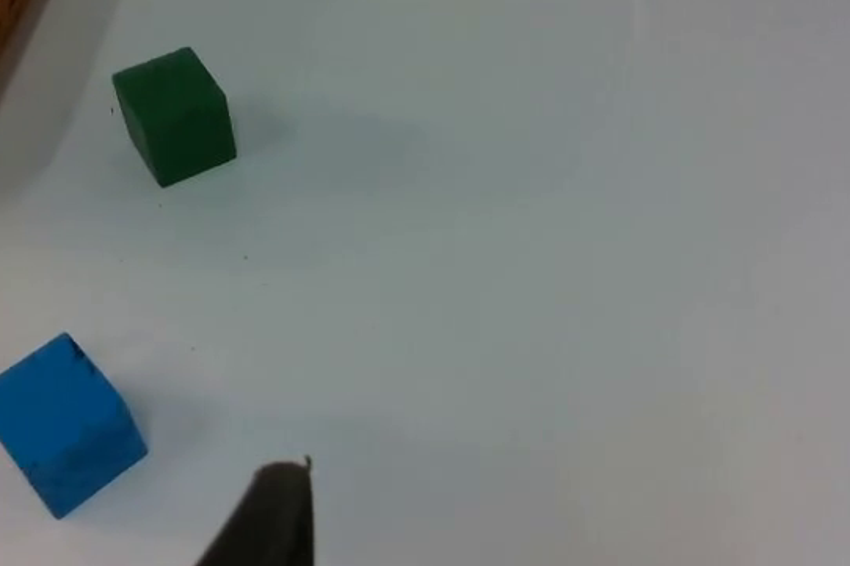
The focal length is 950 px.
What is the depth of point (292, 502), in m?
0.104
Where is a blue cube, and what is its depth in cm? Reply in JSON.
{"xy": [57, 422], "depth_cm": 40.2}
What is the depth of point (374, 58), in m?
0.611
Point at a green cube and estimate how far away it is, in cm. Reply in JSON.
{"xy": [173, 115], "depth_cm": 51.4}
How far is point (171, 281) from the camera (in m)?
0.507
